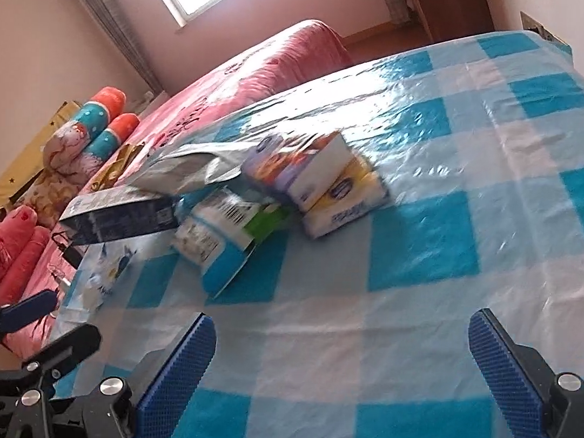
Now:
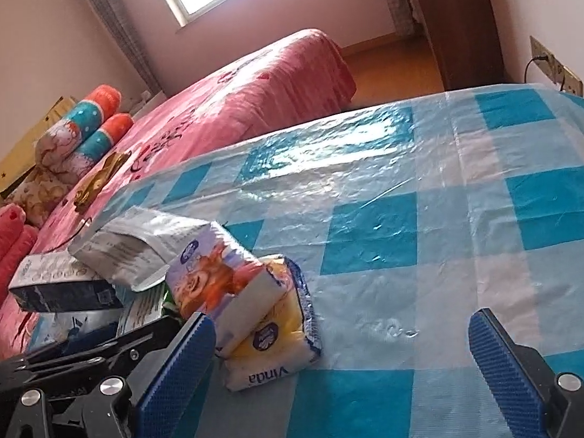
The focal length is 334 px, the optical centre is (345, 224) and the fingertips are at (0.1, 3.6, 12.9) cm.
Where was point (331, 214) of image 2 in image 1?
[377, 118]
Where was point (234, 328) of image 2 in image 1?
[318, 179]
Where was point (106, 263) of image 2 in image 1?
[169, 180]
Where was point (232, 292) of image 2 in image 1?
[316, 149]
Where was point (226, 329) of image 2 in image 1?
[309, 181]
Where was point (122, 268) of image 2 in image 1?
[188, 179]
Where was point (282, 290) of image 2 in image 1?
[351, 155]
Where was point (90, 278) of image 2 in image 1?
[151, 197]
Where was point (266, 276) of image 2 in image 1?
[340, 139]
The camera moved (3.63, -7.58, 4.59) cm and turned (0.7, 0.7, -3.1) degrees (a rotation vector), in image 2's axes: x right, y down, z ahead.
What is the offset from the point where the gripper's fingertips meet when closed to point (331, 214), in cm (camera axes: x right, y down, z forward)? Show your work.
Same point in image 1: (377, 118)
Lens distortion: small
With the camera's turn undone = (377, 118) rotated by (-0.7, -0.7, 3.1) degrees = (378, 124)
Disparity in y = 124 - 214 = -90 px
Pixels from centre = 124 - 224 = -100 px
Depth = (focal length · move down - pixels from centre · move ahead) / disparity = (334 · (-7.58) - (-100) · 4.59) / (-90) = (-2531.72 - (-459)) / (-90) = -2072.72 / (-90) = 23.0 cm
Right of the camera = (x - centre x) · depth / focal length = (331 - 345) · 23.0 / 334 = -1.0 cm
Down from the camera = (y - centre y) · depth / focal length = (214 - 224) · 23.0 / 334 = -0.7 cm
Offset = (right, down, depth) - fingertips = (-1.0, -0.7, 23.0) - (0.1, 3.6, 12.9) = (-1.1, -4.3, 10.1) cm
Is that point where the fingertips would close? no
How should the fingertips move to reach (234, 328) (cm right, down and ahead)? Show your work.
Same point in image 1: (318, 179)
Lens distortion: small
With the camera's turn undone = (318, 179) rotated by (-0.7, -0.7, 3.1) degrees = (316, 182)
Disparity in y = 182 - 328 = -146 px
Pixels from centre = 182 - 224 = -42 px
Depth = (focal length · move down - pixels from centre · move ahead) / disparity = (334 · (-7.58) - (-42) · 4.59) / (-146) = (-2531.72 - (-192.78)) / (-146) = -2338.94 / (-146) = 16.0 cm
Right of the camera ≈ -5.7 cm
Down from the camera ≈ 5.4 cm
Offset = (right, down, depth) - fingertips = (-5.7, 5.4, 16.0) - (0.1, 3.6, 12.9) = (-5.8, 1.8, 3.1) cm
Is that point where the fingertips would close? no
